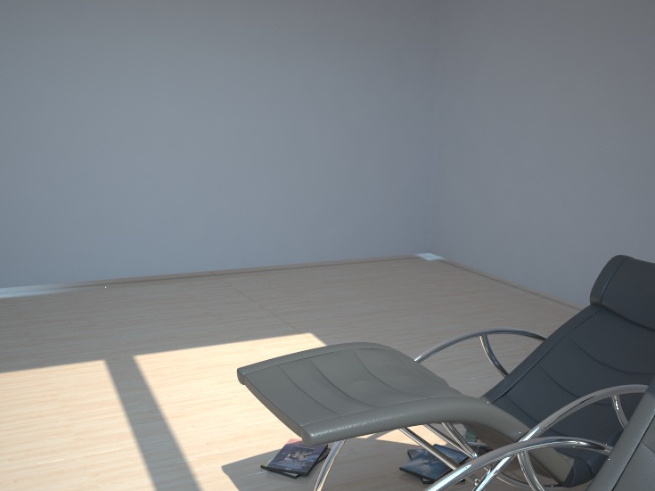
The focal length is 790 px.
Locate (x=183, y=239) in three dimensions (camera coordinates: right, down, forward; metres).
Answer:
(-1.25, -0.05, 6.99)

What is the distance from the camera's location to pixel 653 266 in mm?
3423

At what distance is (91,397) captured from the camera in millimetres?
4314

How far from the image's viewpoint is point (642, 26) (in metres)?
5.52

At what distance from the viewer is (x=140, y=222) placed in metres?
6.79

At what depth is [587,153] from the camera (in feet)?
19.9

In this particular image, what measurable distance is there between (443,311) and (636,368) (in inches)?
119

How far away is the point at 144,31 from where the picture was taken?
257 inches

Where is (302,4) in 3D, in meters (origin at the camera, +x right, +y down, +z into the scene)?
(-0.22, -2.13, 7.08)

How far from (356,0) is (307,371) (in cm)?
528

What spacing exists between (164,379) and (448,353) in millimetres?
1810

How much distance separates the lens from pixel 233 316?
588 cm

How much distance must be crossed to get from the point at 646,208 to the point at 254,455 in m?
3.50

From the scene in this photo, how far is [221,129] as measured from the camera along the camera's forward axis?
274 inches

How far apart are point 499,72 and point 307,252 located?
241 centimetres

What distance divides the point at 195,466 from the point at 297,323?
2252 mm

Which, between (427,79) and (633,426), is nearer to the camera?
(633,426)

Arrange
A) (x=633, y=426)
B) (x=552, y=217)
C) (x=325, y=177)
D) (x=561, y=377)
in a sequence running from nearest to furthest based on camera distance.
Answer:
(x=633, y=426) → (x=561, y=377) → (x=552, y=217) → (x=325, y=177)

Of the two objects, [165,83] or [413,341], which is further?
[165,83]

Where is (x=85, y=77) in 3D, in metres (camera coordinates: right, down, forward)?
(-1.90, -1.32, 6.40)

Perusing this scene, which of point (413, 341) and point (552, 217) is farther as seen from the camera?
point (552, 217)

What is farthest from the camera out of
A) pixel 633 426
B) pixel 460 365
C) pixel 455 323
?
pixel 455 323

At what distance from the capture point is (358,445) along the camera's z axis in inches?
148
